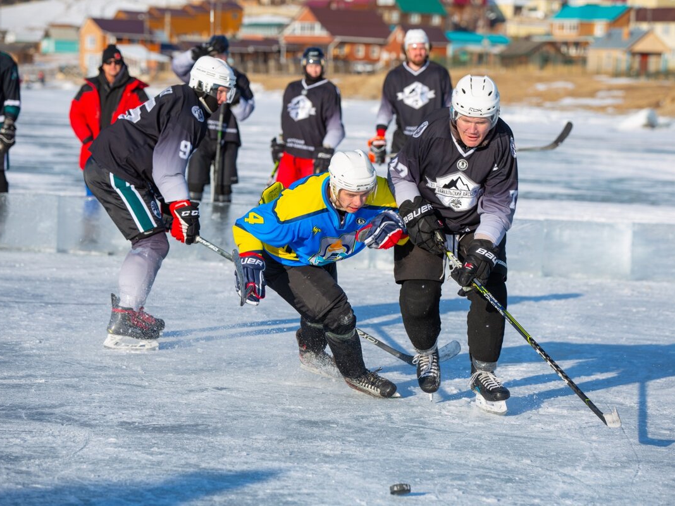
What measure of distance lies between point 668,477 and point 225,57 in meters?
8.60

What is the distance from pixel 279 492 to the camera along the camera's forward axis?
5.15m

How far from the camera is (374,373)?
23.9ft

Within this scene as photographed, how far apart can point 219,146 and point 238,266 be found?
7242 mm

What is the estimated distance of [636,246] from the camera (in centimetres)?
1240

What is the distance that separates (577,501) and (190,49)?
8.87m

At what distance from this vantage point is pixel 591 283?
40.5ft

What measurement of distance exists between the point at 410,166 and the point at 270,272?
67 cm

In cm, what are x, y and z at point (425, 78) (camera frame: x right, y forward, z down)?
(65, 1429, -130)

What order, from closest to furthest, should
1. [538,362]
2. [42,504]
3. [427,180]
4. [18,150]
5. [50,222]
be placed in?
[42,504] < [427,180] < [538,362] < [50,222] < [18,150]

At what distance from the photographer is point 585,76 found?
70.5 m

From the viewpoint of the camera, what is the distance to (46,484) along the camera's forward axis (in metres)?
5.08

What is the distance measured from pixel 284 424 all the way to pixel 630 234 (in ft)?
20.9

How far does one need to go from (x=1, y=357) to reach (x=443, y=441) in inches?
91.1

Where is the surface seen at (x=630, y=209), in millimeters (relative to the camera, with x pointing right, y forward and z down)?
(2736, 17938, -411)

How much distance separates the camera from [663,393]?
7.65 metres

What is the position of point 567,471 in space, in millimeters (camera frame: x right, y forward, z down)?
(688, 5742, 653)

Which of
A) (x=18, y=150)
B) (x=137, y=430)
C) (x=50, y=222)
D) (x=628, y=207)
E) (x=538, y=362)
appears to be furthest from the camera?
(x=18, y=150)

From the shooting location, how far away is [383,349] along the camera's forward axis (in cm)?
816

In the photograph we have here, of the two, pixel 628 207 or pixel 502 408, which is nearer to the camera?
pixel 502 408

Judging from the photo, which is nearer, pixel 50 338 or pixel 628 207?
pixel 50 338

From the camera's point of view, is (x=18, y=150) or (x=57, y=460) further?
(x=18, y=150)

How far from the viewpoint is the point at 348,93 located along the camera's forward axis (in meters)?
67.4
